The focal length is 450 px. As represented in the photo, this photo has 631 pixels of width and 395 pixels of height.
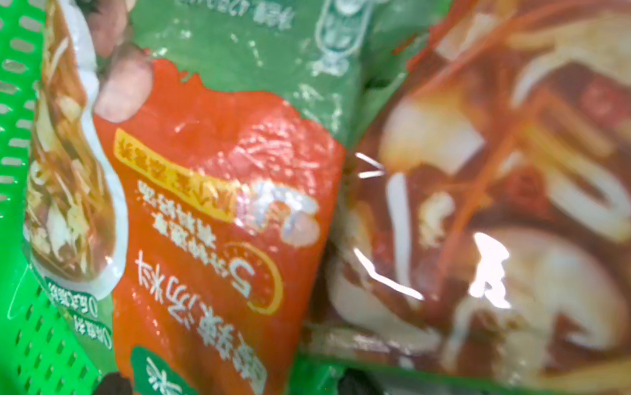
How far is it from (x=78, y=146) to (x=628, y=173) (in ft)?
0.338

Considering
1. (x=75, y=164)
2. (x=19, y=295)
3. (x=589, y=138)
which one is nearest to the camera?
(x=589, y=138)

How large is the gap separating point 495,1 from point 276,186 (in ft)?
0.147

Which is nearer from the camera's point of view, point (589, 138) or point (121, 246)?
point (589, 138)

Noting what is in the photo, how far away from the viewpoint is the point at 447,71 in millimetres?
78

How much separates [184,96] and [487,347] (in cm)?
6.5

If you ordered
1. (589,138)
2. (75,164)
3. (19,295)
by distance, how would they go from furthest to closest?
(19,295) > (75,164) > (589,138)

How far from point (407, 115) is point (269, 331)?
0.045 meters

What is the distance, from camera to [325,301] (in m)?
0.092

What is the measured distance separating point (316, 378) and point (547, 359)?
79 millimetres

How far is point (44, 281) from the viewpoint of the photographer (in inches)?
5.85

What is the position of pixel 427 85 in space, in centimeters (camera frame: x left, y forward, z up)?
(-1.8, 7.9, 1.8)

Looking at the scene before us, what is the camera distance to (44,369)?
0.168 meters

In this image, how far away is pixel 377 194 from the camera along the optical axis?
85 millimetres

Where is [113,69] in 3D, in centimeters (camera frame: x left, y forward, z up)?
(4.3, 8.8, 2.5)

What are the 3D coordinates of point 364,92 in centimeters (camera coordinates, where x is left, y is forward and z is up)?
(-0.8, 7.6, 1.7)

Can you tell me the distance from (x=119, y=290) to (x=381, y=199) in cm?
7.5

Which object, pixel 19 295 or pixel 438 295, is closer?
pixel 438 295

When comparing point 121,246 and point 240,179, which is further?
point 121,246

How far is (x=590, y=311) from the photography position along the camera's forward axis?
7.5 centimetres

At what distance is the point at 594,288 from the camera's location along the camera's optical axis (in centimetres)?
7.4

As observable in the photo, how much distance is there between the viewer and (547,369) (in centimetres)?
7.9

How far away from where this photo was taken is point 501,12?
0.075 metres
